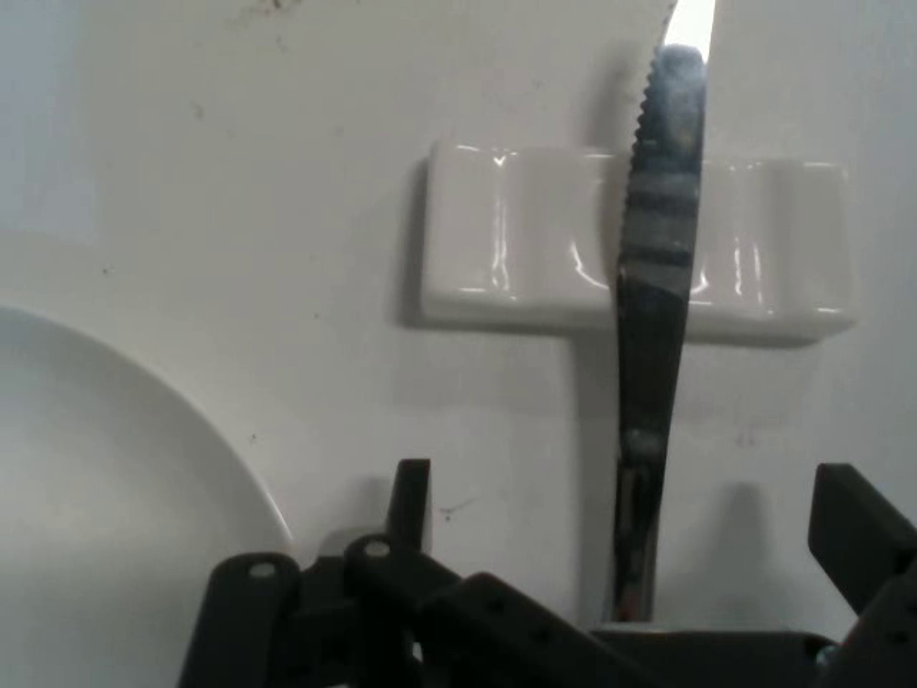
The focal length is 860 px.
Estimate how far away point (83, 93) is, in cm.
22.0
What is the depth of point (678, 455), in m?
0.216
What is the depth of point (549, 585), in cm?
21.0
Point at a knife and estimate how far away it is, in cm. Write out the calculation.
Location: (664, 182)
Edges: (616, 305), (687, 313)
Apparent span = √((687 − 616)² + (313 − 305)²) = 71 px
Real span ≈ 1.7 cm
Depth = focal length × real span ÷ apparent span = 860 × 1.7 ÷ 71 = 20.6 cm
